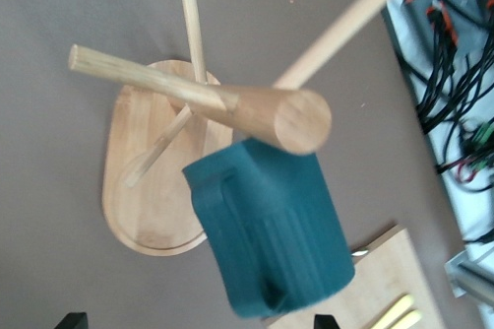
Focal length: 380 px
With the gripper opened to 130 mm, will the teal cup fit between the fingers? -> Yes.
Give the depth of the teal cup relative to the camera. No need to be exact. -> In this image, the depth of the teal cup is roughly 199 mm.
